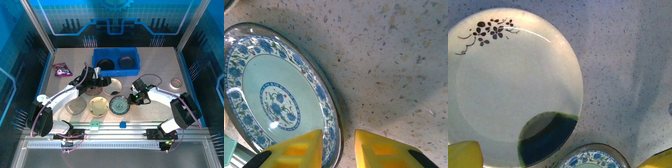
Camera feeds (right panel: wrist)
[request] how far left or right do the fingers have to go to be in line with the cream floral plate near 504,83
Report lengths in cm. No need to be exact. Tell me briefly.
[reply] Something like 8cm left.
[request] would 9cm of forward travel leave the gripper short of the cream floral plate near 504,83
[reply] Yes.
